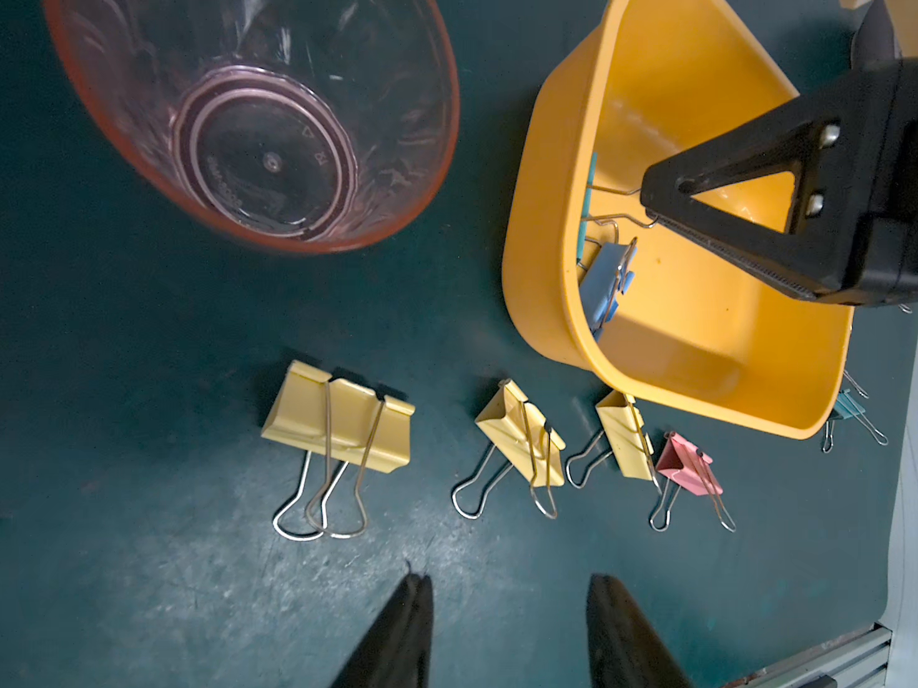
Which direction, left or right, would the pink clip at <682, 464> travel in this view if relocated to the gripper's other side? left
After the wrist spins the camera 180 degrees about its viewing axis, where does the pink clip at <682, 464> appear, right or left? left
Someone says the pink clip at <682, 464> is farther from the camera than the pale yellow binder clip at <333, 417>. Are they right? yes
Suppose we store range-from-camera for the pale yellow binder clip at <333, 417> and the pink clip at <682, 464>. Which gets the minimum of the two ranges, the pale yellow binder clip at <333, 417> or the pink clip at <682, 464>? the pale yellow binder clip
